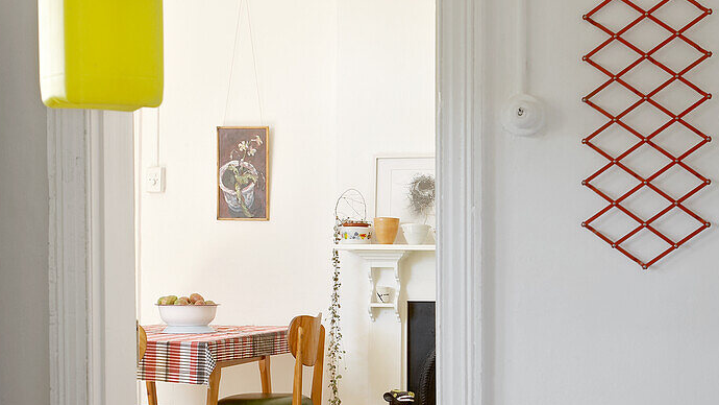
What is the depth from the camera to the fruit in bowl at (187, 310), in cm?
642.2
